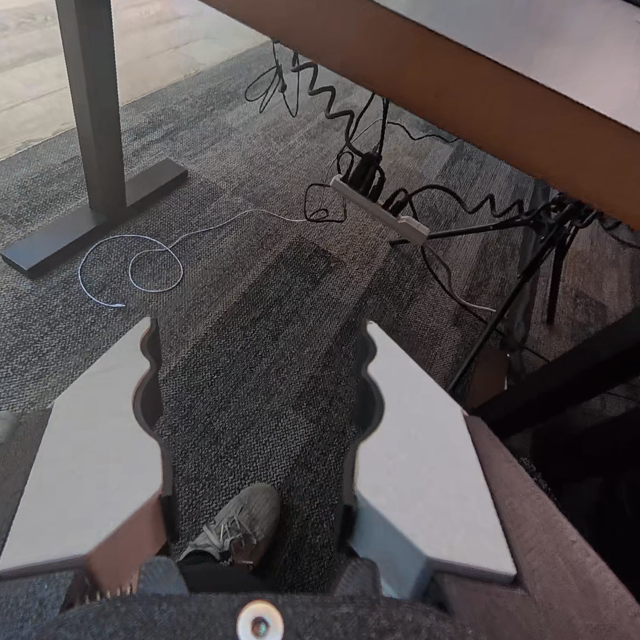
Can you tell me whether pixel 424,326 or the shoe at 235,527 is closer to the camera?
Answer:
The shoe at 235,527.
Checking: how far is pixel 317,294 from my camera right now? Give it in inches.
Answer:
Roughly 41.5 in.
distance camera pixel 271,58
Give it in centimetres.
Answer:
Roughly 183.5 cm.
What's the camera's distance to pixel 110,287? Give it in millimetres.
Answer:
Roughly 847 mm.
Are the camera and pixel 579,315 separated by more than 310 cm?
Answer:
No.
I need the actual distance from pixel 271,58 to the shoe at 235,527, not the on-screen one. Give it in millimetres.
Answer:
Roughly 1948 mm.
